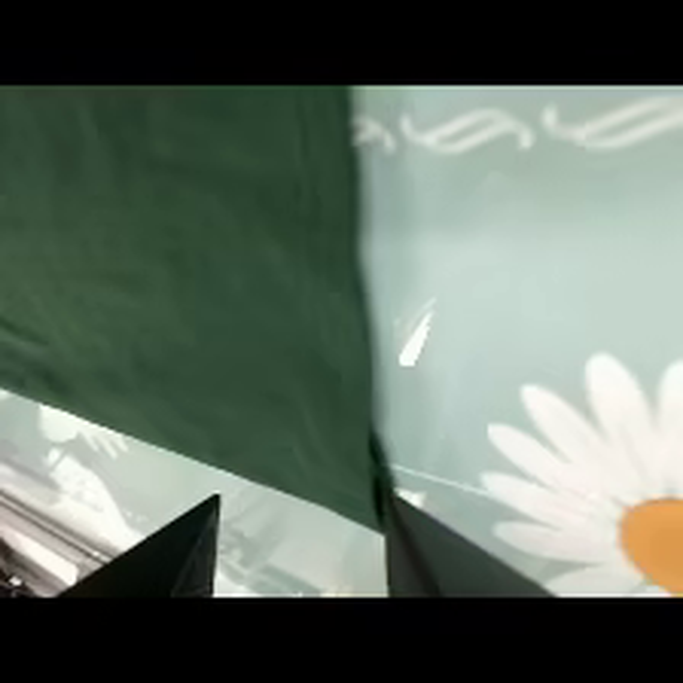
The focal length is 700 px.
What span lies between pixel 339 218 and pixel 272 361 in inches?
2.69

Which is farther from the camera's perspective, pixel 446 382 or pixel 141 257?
pixel 141 257

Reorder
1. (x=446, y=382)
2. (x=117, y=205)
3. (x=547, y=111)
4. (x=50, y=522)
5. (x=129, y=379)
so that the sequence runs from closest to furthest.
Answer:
(x=547, y=111), (x=446, y=382), (x=117, y=205), (x=129, y=379), (x=50, y=522)

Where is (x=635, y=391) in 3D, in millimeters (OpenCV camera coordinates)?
(79, 3, 164)

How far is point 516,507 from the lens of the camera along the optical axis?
0.21 m

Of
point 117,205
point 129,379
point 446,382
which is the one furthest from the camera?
point 129,379

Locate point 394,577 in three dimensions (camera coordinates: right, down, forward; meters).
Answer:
(0.026, 0.052, 0.184)

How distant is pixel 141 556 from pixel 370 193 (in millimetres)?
105

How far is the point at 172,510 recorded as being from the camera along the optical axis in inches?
15.50

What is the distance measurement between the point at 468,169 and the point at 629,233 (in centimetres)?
3.7

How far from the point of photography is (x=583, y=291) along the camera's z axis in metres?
0.16

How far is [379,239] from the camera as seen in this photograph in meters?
0.19

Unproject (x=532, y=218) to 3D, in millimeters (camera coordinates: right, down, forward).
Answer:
(53, -36, 156)

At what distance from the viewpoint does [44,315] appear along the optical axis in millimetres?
331

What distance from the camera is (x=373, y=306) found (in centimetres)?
20.1

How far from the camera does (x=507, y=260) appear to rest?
0.544ft

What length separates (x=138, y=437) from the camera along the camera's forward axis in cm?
33.6

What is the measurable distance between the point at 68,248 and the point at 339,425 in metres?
0.14

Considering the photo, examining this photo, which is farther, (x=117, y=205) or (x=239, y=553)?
(x=239, y=553)

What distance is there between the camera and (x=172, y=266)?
0.25 metres

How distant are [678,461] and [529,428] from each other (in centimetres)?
3.7

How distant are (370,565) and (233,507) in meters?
0.08

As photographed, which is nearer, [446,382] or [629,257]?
[629,257]
